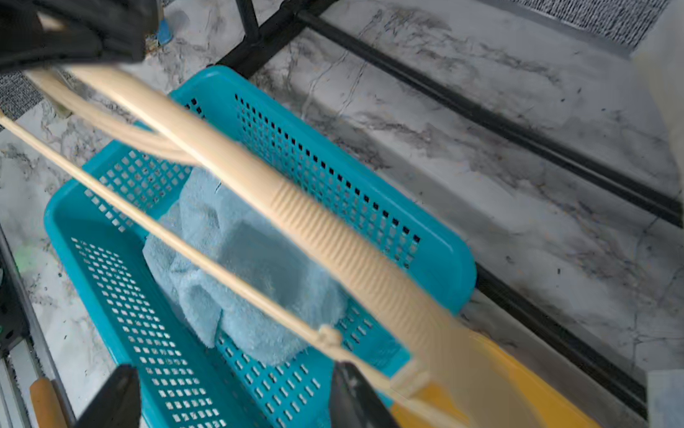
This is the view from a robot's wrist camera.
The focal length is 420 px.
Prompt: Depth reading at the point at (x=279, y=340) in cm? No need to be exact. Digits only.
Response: 40

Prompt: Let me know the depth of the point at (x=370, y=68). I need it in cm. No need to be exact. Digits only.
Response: 59

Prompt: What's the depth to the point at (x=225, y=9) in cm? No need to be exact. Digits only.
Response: 67

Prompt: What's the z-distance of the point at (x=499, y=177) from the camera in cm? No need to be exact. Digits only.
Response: 51

